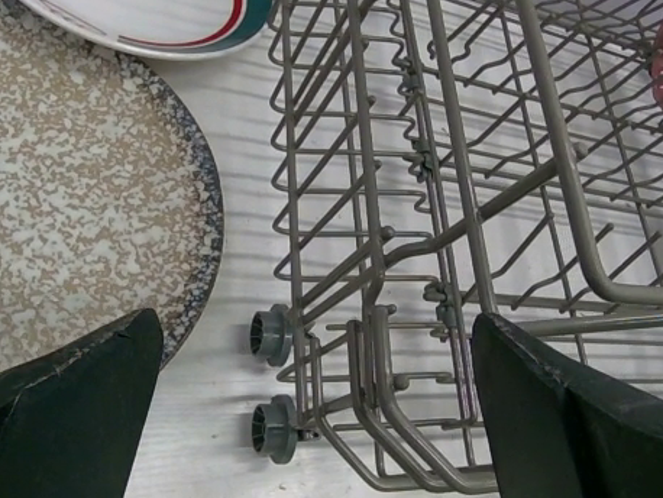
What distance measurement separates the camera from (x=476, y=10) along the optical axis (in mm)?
512

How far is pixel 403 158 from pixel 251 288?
152mm

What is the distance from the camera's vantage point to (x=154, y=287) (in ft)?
1.044

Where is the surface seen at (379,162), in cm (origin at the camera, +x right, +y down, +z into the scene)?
(3.5, -6.2, 41.4)

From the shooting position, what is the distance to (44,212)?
312 mm

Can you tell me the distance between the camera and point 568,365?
102 millimetres

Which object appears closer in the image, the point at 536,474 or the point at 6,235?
the point at 536,474

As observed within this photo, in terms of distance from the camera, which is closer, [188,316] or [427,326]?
[188,316]

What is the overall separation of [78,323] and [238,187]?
0.436 feet

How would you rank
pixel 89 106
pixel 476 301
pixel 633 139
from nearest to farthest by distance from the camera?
1. pixel 89 106
2. pixel 476 301
3. pixel 633 139

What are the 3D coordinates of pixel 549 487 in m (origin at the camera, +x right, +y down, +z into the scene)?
(0.036, 0.039, 0.093)

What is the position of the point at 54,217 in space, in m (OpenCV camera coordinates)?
(-0.153, -0.017, 0.313)

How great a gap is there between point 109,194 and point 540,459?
0.966 ft

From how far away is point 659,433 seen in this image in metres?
0.067

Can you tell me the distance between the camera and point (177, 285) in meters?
0.321

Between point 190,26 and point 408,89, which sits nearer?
point 190,26

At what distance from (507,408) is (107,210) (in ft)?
0.895

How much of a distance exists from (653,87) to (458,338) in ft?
1.268

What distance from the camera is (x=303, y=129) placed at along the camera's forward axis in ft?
1.321

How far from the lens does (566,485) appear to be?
0.281 ft

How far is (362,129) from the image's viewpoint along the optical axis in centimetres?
23.1

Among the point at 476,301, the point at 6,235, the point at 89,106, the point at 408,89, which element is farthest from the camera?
the point at 408,89

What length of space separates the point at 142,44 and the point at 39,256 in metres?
0.151
